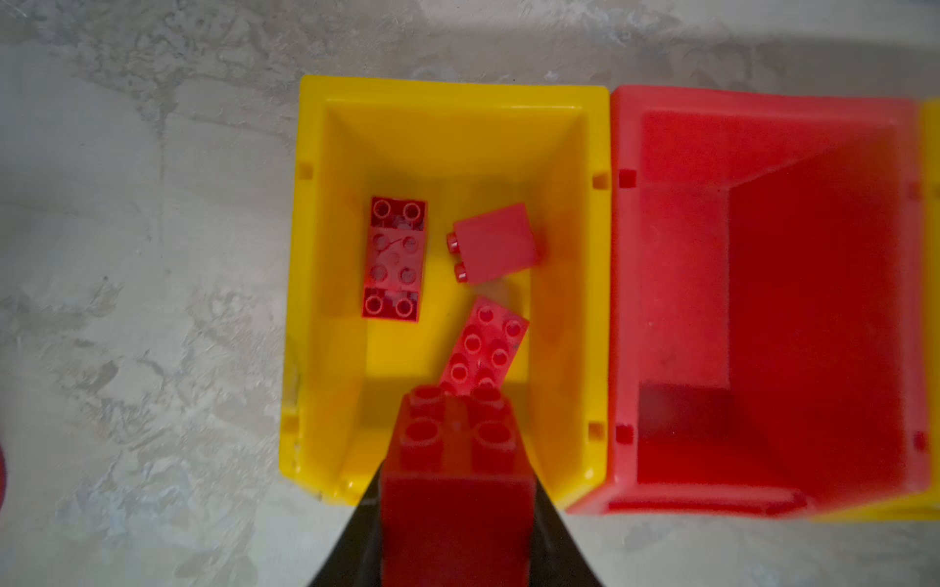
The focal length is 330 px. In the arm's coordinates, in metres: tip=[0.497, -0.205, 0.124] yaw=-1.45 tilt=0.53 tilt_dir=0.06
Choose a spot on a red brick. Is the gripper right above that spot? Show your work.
Red brick: at (458, 472)
Spot straight below the gripper: (454, 470)
Offset right in the picture ≈ 0.000 m
Offset up in the picture ≈ 0.013 m
Picture right, in the arm's axes = (cos(yaw), sin(yaw)) = (cos(-1.45), sin(-1.45)) = (0.121, -0.993)
Picture up, in the arm's axes = (-sin(yaw), cos(yaw)) = (0.993, 0.121)
Move = offset right × picture right + offset up × picture up = 0.000 × (0.121, -0.993) + 0.013 × (0.993, 0.121) = (0.013, 0.002) m
Goal = tip + move = (0.497, -0.205) + (0.013, 0.002) = (0.510, -0.203) m
Distance to move = √(0.013² + 0.002²) = 0.013 m
Lined up (within 0.02 m)? 0.013 < 0.02, so yes
